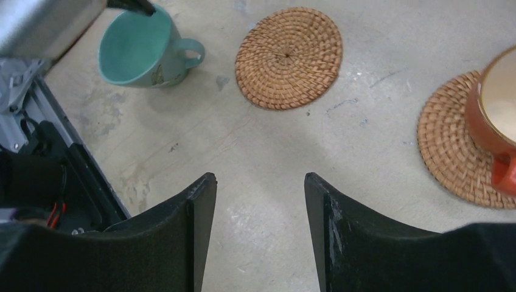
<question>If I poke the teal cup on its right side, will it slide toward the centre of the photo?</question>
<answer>No.</answer>
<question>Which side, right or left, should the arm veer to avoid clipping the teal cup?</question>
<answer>Right.</answer>
